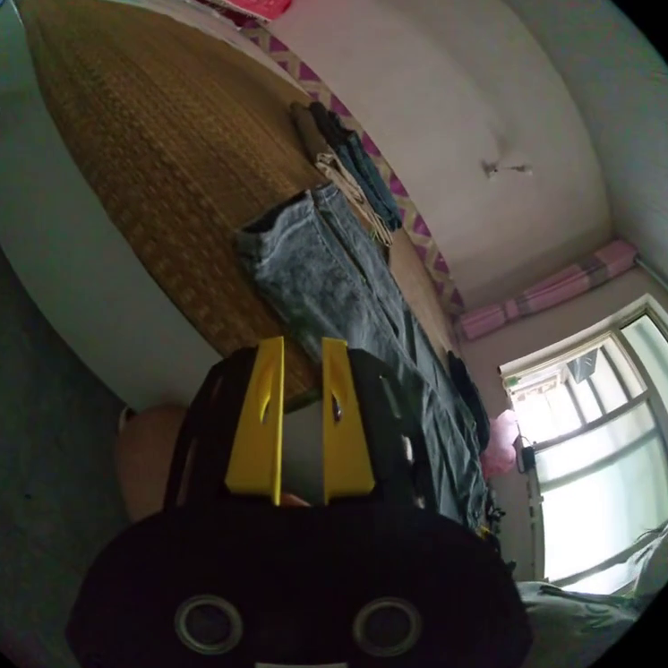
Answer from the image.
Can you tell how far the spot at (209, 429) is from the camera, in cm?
7.1 cm
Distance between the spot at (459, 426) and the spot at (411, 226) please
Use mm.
1796 mm
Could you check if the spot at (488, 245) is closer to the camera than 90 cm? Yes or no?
no
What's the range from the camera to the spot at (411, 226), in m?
2.043 m
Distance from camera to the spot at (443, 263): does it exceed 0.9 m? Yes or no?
yes
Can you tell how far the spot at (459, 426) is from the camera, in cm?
74.8 cm
